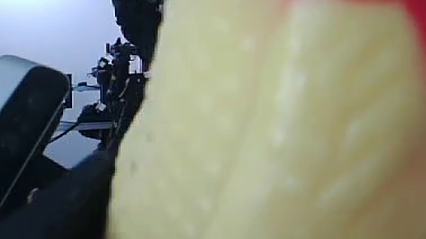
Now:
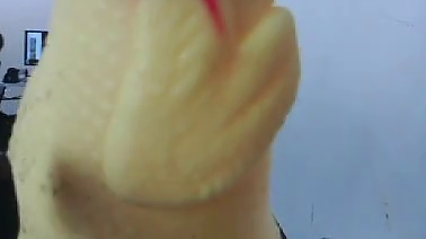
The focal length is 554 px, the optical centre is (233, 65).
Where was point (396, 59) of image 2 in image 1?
out of view
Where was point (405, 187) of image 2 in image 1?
out of view
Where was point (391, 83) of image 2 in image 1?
out of view
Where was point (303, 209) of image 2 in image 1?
out of view
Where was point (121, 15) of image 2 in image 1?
moved
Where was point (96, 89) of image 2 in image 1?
moved
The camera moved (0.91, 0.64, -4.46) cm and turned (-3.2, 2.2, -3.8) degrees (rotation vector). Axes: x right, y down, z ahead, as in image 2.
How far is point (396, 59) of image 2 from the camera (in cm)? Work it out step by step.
Same point in image 1: out of view, so can't triangulate
Depth ~ 44.1 cm
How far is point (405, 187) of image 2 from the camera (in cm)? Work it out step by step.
Same point in image 1: out of view, so can't triangulate
Depth ~ 42.6 cm
